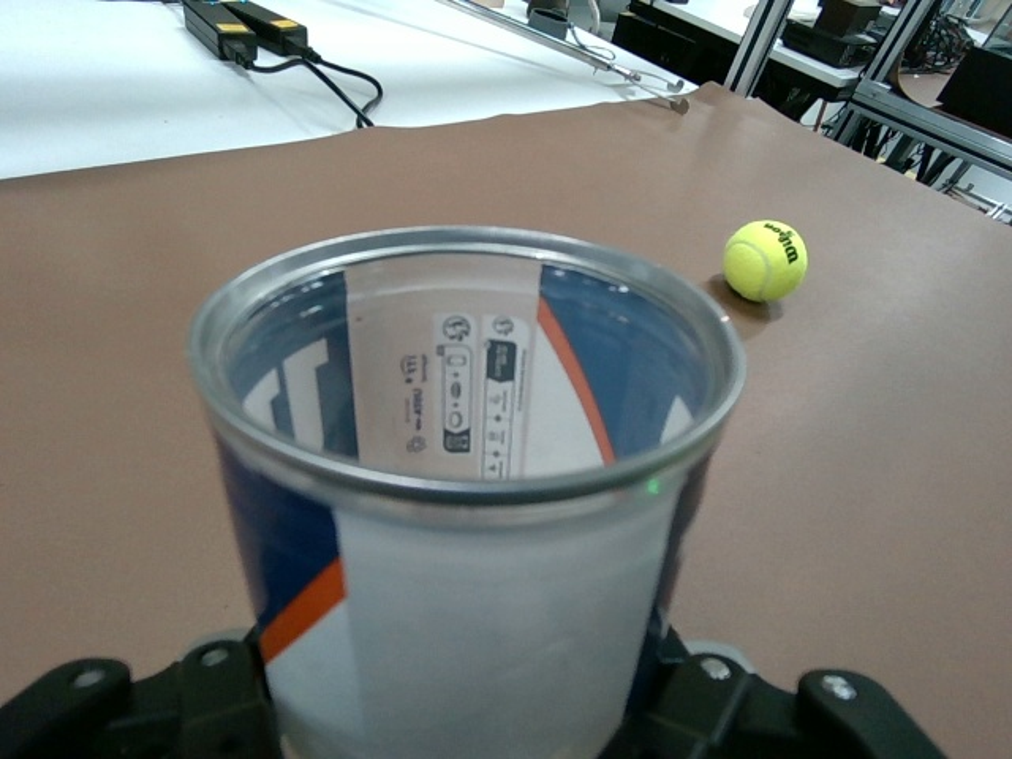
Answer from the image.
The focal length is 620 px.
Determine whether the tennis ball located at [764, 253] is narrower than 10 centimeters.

yes

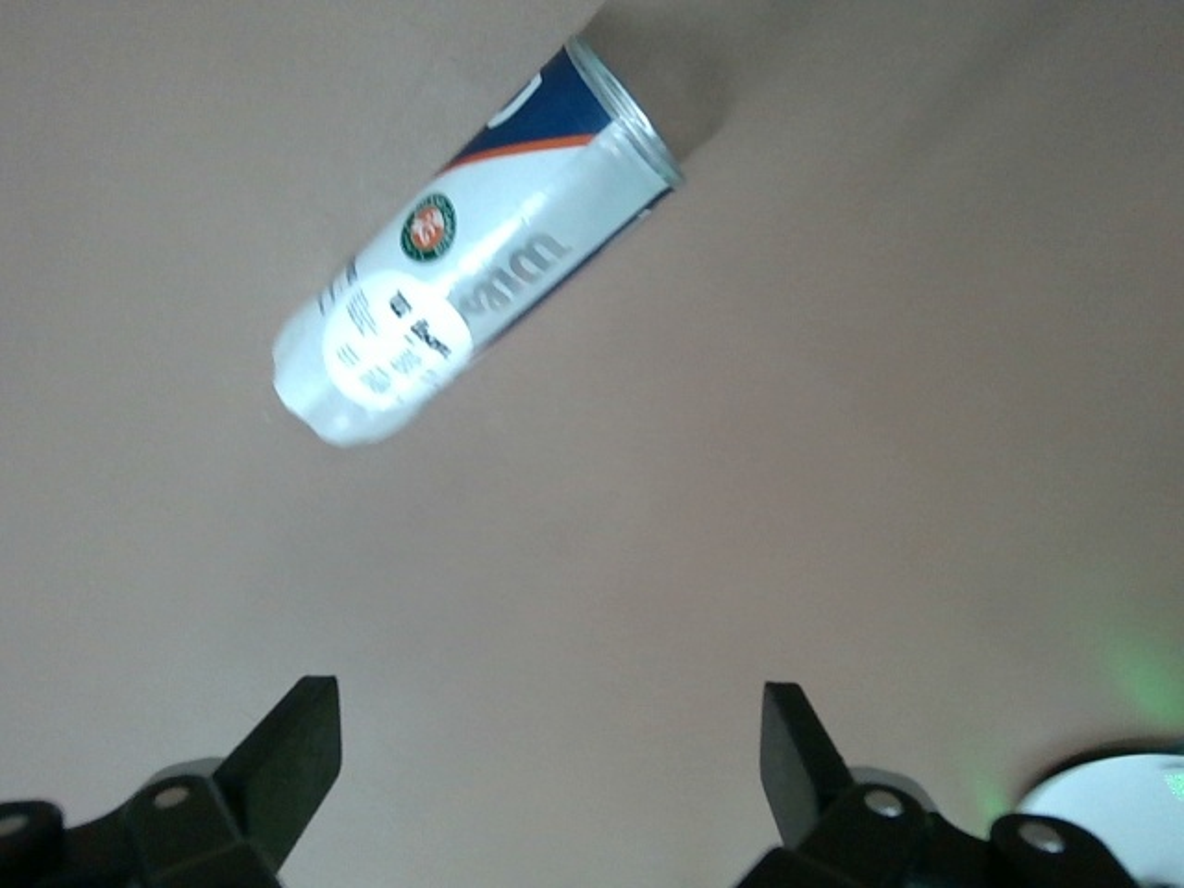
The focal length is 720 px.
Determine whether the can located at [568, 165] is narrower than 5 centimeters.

no

